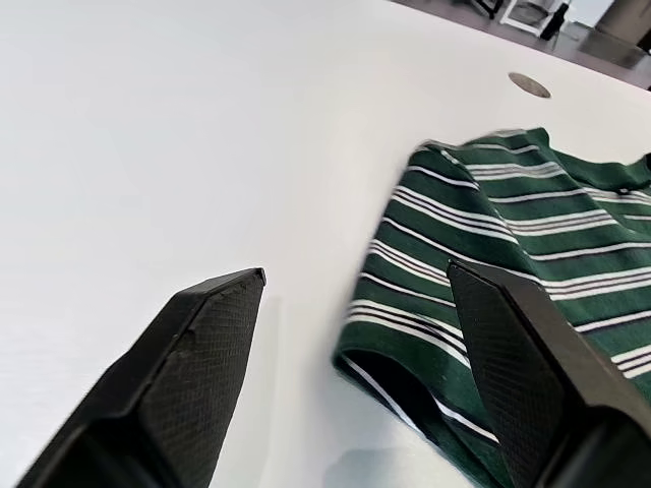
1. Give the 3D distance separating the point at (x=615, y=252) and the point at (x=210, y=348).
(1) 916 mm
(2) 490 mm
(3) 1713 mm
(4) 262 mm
4
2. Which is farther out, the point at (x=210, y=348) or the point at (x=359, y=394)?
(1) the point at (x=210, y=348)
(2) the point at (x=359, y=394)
2
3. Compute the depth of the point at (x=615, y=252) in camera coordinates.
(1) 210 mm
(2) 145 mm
1
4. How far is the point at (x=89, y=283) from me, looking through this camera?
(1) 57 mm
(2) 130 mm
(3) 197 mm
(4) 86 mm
2
